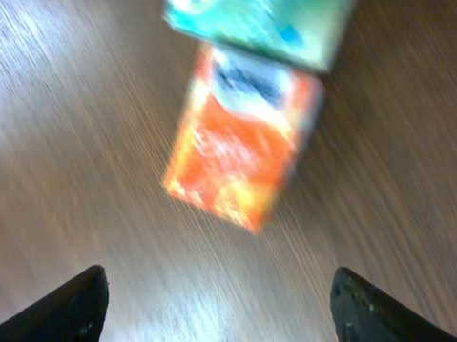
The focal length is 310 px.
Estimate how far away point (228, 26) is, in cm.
13.2
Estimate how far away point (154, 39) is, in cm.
17.0
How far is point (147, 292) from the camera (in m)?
0.208
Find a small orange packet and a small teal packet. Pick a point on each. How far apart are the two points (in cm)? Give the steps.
Small orange packet: pixel (253, 105), depth ≈ 13.3 cm
Small teal packet: pixel (287, 29), depth ≈ 12.5 cm
Offset across the image ≈ 3.2 cm
Depth offset = 13.3 - 12.5 = 0.8 cm
Distance = √(offset across the image² + depth offset²) = √(3.2² + 0.8²) = 3.3 cm
